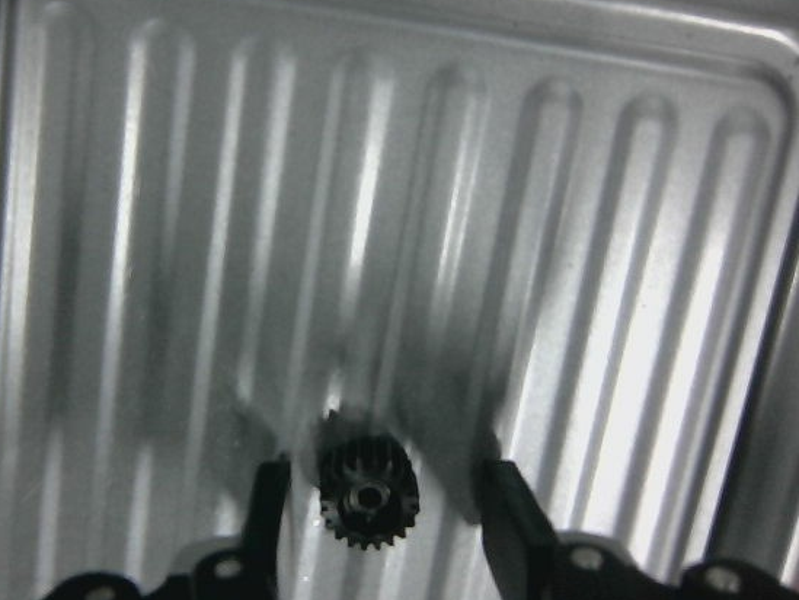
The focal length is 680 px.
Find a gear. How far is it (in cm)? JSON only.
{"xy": [370, 498], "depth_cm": 14.7}
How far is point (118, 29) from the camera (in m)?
0.138
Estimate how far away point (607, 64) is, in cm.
14.1
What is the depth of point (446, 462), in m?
0.156
